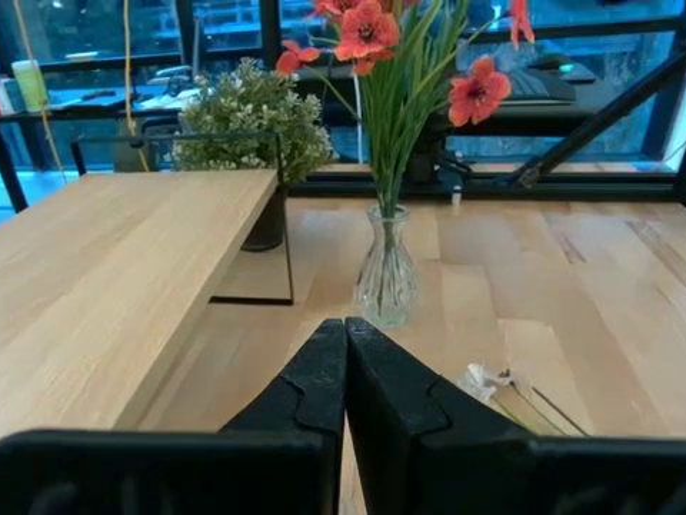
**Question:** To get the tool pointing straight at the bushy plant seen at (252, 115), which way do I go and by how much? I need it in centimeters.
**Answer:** Just 5.1 cm left and 3.4 cm up.

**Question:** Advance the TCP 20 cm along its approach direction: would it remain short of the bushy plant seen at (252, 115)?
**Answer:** Yes

